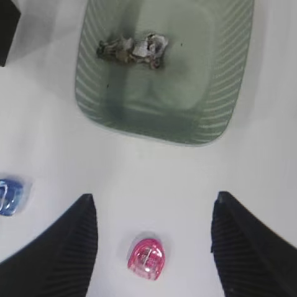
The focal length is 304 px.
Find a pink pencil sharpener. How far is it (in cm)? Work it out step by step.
Pixel: (147, 258)
Edges: (144, 278), (149, 237)
Size in pixels = sqrt((149 - 144)^2 + (278 - 237)^2) = 41 px
Physical size ≈ 4.5 cm
Distance from the camera = focal length * physical size / size in pixels = 304 * 4.5 / 41 = 33.4 cm
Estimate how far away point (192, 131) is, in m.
0.357
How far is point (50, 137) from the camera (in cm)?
35.5
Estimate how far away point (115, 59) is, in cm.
34.5
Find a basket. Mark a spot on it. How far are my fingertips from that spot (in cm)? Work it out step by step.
Where the fingertips would meet: pixel (153, 201), depth ≈ 12.1 cm
Basket: pixel (224, 105), depth ≈ 30.7 cm
Ahead = object depth - fingertip depth = 30.7 - 12.1 = 18.6 cm
Right of the fingertips ≈ 6.9 cm
Down from the fingertips ≈ -5.7 cm
Straight-line distance = sqrt(ahead^2 + right^2 + down^2) = sqrt(18.6^2 + 6.9^2 + (-5.7)^2) = 20.6 cm
